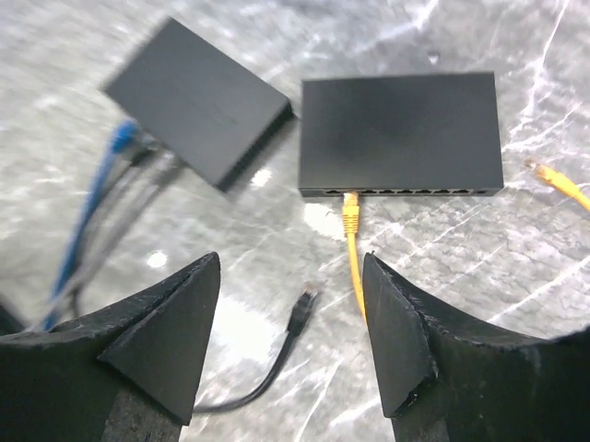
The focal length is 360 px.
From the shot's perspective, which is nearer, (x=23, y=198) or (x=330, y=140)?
(x=330, y=140)

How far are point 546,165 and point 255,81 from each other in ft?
0.838

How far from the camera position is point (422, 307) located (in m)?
0.090

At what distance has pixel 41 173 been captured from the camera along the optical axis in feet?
1.187

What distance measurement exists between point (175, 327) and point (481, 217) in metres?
0.268

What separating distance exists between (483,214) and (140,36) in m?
0.382

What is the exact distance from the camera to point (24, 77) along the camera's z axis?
1.283ft

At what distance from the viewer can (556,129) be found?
301 mm

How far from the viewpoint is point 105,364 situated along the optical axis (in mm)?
65

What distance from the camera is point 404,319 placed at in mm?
86

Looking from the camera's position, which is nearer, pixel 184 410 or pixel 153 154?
pixel 184 410

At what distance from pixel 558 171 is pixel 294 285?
23.6cm

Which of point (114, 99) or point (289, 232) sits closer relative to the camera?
point (289, 232)

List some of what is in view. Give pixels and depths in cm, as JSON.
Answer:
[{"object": "yellow plug", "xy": [349, 210], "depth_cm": 29.3}, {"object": "switch", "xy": [401, 129], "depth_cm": 29.3}]

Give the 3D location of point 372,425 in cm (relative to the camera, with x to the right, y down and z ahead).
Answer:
(5.4, 15.7, 27.2)

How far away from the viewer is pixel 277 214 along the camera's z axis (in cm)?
31.8

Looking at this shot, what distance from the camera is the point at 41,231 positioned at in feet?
1.140

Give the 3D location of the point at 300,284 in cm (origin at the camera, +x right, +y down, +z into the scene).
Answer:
(-0.1, 5.4, 30.3)
